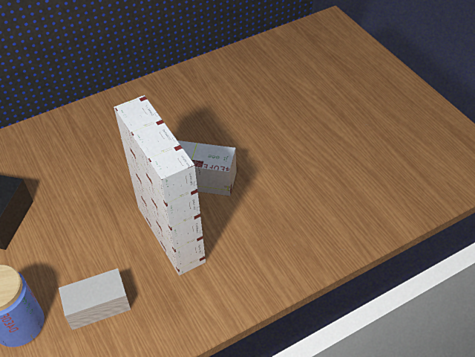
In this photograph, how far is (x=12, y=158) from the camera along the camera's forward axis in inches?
51.01

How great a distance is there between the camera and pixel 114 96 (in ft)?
4.647

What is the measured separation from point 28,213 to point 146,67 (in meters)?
0.575

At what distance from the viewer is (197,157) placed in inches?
46.56

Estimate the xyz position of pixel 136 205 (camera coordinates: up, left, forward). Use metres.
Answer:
(-0.055, 0.205, 1.205)

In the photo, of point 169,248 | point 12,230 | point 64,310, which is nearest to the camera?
point 64,310

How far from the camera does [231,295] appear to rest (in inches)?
42.13

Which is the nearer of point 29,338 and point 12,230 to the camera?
point 29,338

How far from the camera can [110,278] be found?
3.404 ft

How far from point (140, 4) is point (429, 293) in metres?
1.071

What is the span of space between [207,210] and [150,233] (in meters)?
0.122

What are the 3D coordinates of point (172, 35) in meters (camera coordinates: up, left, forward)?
(0.378, 0.172, 1.576)

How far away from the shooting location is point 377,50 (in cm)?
150.7

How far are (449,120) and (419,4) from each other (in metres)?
2.007

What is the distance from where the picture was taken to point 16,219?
3.814 ft

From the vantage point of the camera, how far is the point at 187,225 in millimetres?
1003

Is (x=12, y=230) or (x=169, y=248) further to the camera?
(x=12, y=230)
